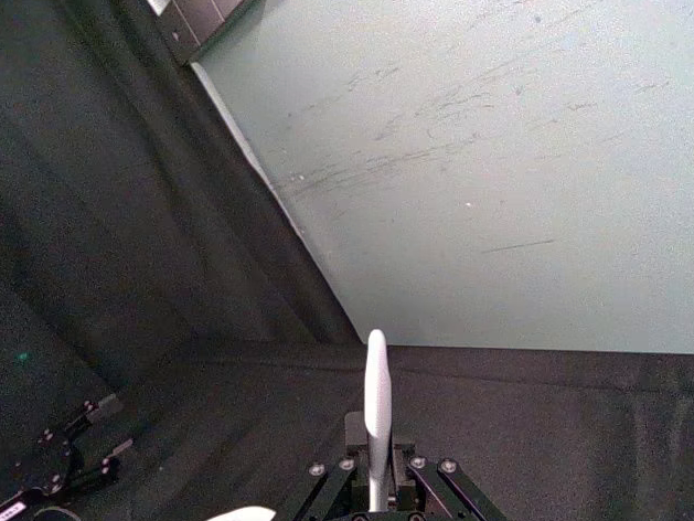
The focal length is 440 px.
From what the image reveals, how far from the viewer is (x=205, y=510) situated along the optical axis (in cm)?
43.3

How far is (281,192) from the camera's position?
3.106 ft

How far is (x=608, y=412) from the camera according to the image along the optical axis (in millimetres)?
312

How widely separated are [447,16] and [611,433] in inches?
20.37

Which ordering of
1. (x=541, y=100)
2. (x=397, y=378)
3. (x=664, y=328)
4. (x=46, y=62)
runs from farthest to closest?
1. (x=46, y=62)
2. (x=664, y=328)
3. (x=541, y=100)
4. (x=397, y=378)

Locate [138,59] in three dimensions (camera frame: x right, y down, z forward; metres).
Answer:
(-0.398, -0.385, 0.825)

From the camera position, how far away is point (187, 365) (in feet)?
2.61

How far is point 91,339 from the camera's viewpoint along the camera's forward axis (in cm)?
83.2

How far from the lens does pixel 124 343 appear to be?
0.87 metres

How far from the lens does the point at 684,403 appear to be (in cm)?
29.0

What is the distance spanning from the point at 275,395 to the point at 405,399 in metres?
0.20

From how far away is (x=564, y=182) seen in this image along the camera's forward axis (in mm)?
601

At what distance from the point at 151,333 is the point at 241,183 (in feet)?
1.20

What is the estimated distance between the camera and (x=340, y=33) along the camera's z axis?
660 millimetres

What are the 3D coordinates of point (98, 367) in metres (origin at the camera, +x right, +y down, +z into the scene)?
(-0.485, 0.208, 0.842)

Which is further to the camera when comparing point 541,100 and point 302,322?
point 302,322

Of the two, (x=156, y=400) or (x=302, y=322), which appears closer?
(x=156, y=400)

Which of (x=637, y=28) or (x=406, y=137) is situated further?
(x=406, y=137)

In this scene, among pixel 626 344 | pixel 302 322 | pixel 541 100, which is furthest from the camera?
pixel 302 322

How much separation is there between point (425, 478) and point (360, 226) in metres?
0.76

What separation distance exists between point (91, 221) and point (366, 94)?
1.856ft

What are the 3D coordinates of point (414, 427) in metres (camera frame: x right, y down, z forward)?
(0.061, 0.153, 0.394)

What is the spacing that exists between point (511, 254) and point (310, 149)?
41.1 centimetres
